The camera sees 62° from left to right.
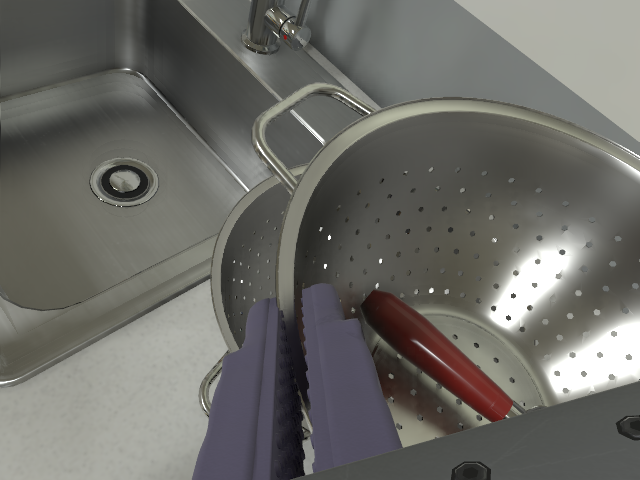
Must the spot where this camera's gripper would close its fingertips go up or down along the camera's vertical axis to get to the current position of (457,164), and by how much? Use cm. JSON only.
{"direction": "up", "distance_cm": 7.0}

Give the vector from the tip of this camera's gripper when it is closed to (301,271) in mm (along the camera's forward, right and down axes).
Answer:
(46, -1, -15)

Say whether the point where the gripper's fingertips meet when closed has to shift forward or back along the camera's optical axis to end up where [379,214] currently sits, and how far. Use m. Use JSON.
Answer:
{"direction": "forward", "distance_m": 0.102}

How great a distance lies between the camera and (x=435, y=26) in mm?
599

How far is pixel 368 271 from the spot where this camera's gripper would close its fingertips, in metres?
0.11

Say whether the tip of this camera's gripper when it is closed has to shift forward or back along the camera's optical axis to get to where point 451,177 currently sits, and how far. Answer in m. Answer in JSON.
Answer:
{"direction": "forward", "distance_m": 0.112}

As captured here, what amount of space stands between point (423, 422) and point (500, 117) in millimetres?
162

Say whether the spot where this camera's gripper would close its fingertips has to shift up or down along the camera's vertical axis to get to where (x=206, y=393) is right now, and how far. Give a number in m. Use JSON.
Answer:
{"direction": "down", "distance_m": 0.059}

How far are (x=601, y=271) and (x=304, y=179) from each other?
0.639 ft

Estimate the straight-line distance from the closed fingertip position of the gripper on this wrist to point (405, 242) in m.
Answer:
0.14

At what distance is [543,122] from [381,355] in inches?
5.90

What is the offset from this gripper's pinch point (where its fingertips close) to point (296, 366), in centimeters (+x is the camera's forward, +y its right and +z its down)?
(-2.2, 0.0, 1.0)

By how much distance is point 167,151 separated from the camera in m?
0.79

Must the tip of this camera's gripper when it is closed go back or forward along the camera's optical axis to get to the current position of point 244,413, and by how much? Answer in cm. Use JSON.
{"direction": "back", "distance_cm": 7.2}

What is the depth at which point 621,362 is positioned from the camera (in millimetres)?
291

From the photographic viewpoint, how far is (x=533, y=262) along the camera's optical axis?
1.035ft

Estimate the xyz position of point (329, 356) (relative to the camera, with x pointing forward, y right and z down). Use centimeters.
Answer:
(12.5, 0.2, 2.7)

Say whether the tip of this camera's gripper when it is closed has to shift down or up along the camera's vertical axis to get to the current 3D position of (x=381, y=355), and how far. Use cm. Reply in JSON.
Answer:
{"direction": "down", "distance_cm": 3.4}

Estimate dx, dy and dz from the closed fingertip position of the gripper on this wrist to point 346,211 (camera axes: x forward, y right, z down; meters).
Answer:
(0.079, 0.020, -0.043)

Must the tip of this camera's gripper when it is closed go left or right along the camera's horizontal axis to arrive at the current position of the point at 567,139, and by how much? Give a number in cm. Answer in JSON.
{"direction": "right", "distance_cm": 13.7}
